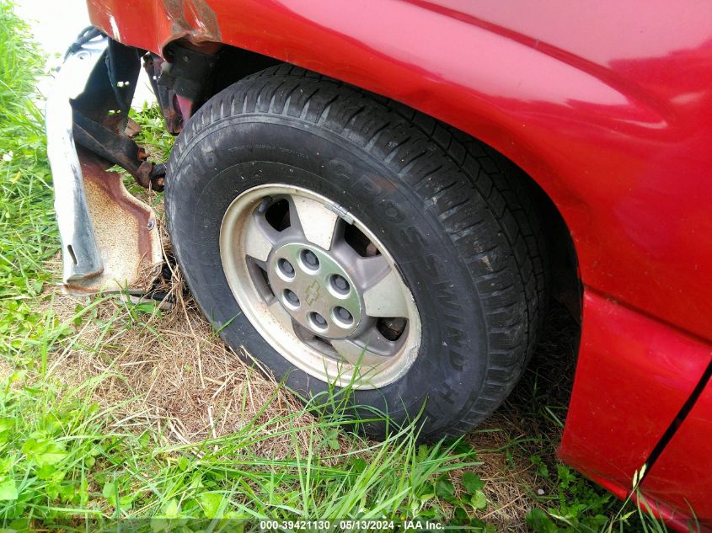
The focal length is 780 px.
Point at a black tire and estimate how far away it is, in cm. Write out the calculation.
Location: (401, 203)
Edge pixels: (202, 109), (532, 344)
Size in pixels = sqrt((532 - 202)**2 + (344 - 109)**2) = 405 px
Physical size ~ 66.3 cm
Depth = focal length * physical size / size in pixels = 780 * 66.3 / 405 = 127.7 cm
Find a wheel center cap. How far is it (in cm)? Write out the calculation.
Location: (315, 289)
Edge pixels: (275, 247), (354, 330)
Size in pixels = sqrt((354 - 275)**2 + (330 - 247)**2) = 115 px
Physical size ~ 21.3 cm
Depth = focal length * physical size / size in pixels = 780 * 21.3 / 115 = 144.5 cm
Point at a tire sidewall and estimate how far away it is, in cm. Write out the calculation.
Location: (376, 208)
Edge pixels: (189, 125), (482, 375)
Size in pixels = sqrt((482 - 189)**2 + (375 - 125)**2) = 385 px
Physical size ~ 65.9 cm
Depth = focal length * physical size / size in pixels = 780 * 65.9 / 385 = 133.5 cm
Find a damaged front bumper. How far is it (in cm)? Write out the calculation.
Location: (94, 191)
Edge pixels: (77, 47), (112, 290)
Size in pixels = sqrt((112 - 77)**2 + (290 - 47)**2) = 246 px
Physical size ~ 53.1 cm
Depth = focal length * physical size / size in pixels = 780 * 53.1 / 246 = 168.4 cm
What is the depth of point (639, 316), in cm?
108.9
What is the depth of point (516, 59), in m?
1.013
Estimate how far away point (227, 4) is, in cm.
120.5
